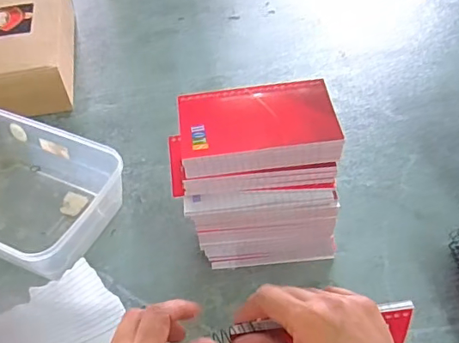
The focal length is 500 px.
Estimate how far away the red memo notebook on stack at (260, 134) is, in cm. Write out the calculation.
Endpoints: (179, 140), (339, 122)
True span ≈ 13.7 cm
Span in the image = √((339 - 179)² + (140 - 122)²) = 161 px
Distance from the camera = focal length × true span / span in the image = 500 × 13.7 / 161 = 42.5 cm
